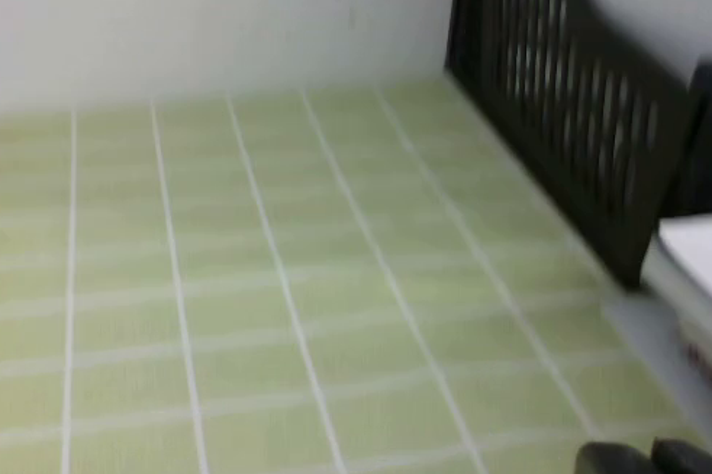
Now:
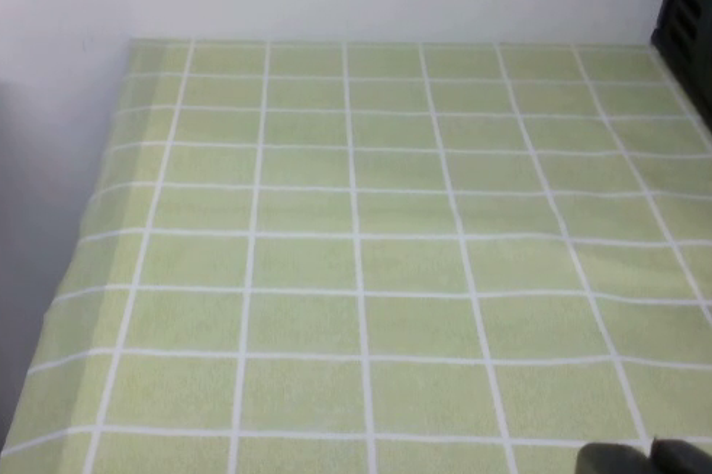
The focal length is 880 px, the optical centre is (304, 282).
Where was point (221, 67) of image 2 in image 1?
[26, 141]
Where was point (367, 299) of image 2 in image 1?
[194, 353]
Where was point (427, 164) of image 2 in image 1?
[243, 211]
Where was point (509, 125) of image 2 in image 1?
[320, 163]
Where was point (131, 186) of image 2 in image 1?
out of view
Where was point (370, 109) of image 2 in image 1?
[183, 164]
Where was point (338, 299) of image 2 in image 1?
[164, 356]
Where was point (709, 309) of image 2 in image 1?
[519, 311]
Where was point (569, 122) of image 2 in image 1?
[375, 154]
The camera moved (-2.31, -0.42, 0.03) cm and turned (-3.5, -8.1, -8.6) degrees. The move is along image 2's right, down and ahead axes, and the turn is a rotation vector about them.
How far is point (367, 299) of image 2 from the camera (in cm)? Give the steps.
Match in image 1: (194, 353)
Lens distortion: small
Without the rotation = (194, 353) rotated by (3.5, 8.1, 8.6) degrees = (313, 291)
Parallax in x = 313 - 367 = -54 px
Pixels from centre = 313 - 304 = 9 px
Depth = (focal length * move right - pixels from centre * move ahead) / parallax = (880 * (-2.31) - 9 * 0.03) / (-54) = (-2032.8 - 0.27) / (-54) = -2033.07 / (-54) = 37.6 cm
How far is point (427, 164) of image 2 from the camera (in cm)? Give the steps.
Match in image 1: (243, 211)
Lens distortion: small
Without the rotation = (243, 211) rotated by (3.5, 8.1, 8.6) degrees = (383, 158)
Parallax in x = 383 - 427 = -44 px
Pixels from centre = 383 - 304 = 79 px
Depth = (focal length * move right - pixels from centre * move ahead) / parallax = (880 * (-2.31) - 79 * 0.03) / (-44) = (-2032.8 - 2.37) / (-44) = -2035.17 / (-44) = 46.3 cm
